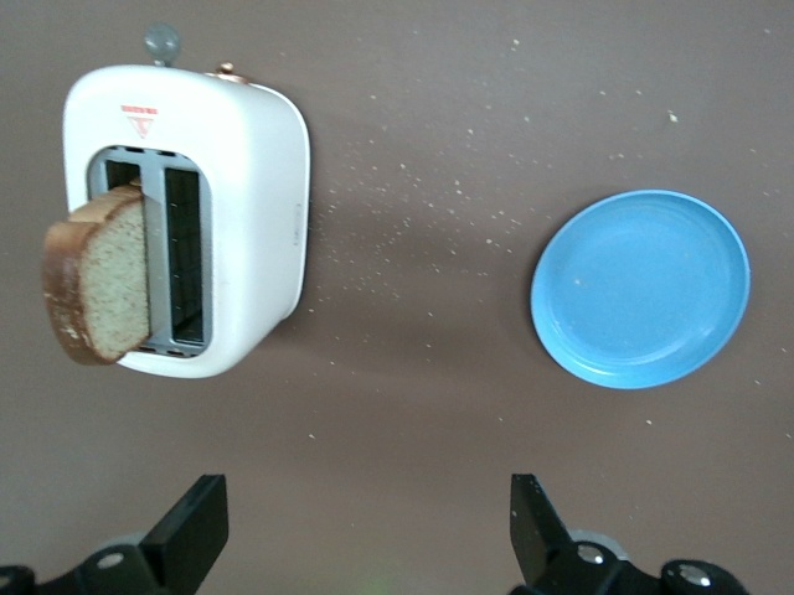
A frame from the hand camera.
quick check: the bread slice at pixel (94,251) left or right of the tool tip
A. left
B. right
A
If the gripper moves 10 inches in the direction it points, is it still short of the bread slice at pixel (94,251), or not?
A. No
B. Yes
A
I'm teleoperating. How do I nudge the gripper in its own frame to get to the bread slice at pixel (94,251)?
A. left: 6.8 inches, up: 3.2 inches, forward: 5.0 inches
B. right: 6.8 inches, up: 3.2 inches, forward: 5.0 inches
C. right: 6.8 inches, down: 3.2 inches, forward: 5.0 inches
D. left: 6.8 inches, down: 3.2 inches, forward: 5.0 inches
A
